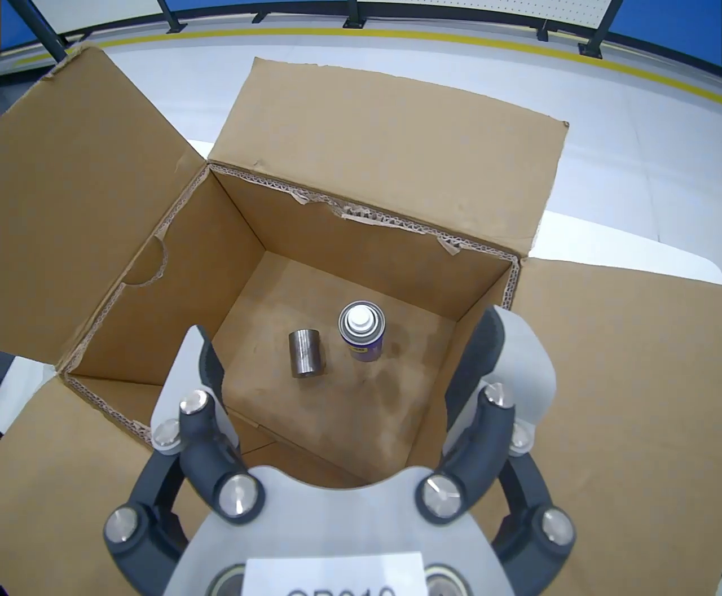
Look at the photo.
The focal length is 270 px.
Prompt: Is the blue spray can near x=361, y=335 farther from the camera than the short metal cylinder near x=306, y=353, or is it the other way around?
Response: The short metal cylinder is farther.

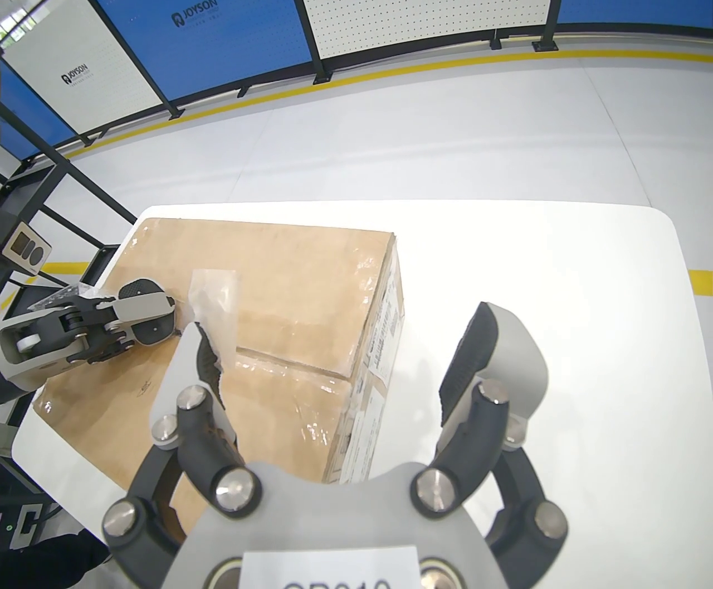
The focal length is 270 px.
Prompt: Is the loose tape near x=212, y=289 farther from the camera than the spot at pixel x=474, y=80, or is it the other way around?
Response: The spot at pixel x=474, y=80 is farther.

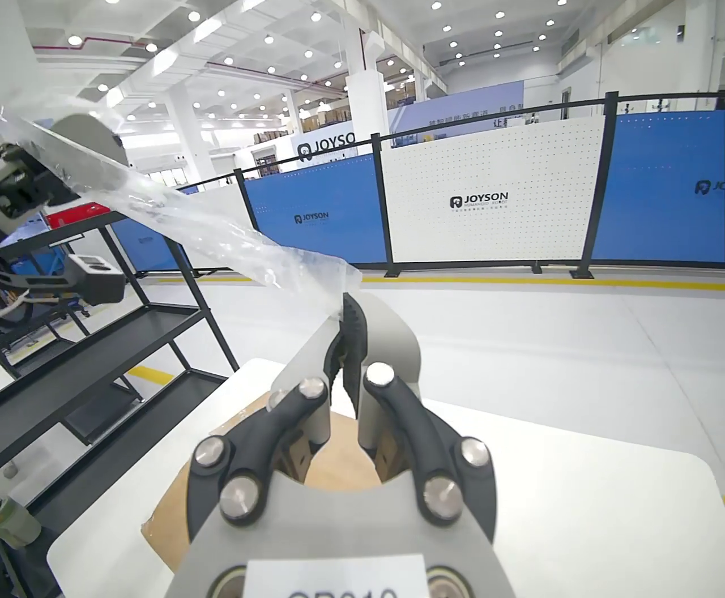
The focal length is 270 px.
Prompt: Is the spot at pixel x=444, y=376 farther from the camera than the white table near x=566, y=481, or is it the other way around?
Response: The spot at pixel x=444, y=376 is farther.

